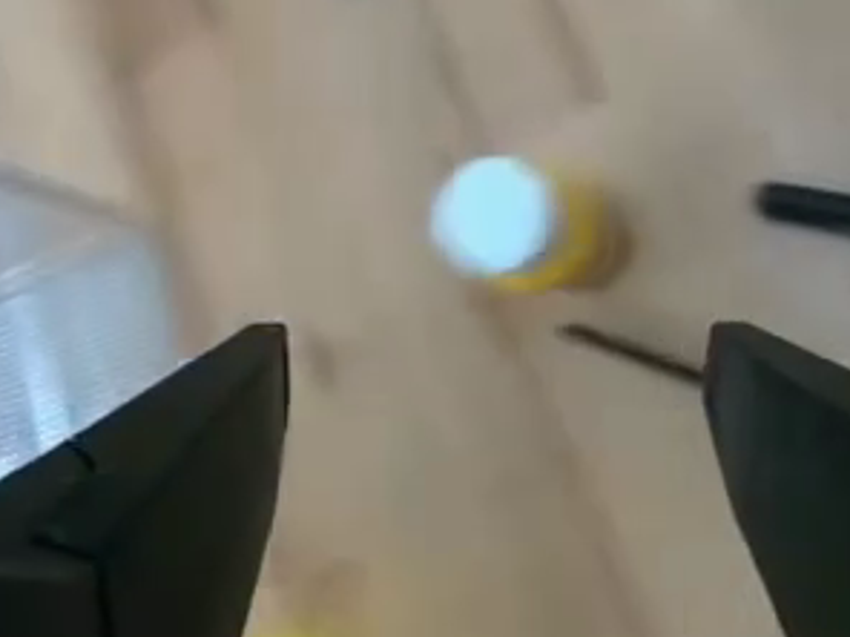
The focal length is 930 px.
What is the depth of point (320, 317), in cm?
32.7
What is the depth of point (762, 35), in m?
0.28
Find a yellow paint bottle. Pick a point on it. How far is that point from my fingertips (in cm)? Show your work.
Where the fingertips would meet: pixel (502, 357), depth: about 11.0 cm
Yellow paint bottle: pixel (495, 225), depth: about 20.6 cm
Ahead = object depth - fingertip depth = 20.6 - 11.0 = 9.6 cm
Right of the fingertips: about 0.7 cm
Down from the fingertips: about -1.2 cm
Distance = sqrt(ahead^2 + right^2 + down^2) = sqrt(9.6^2 + 0.7^2 + (-1.2)^2) = 9.7 cm
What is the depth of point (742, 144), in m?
0.28
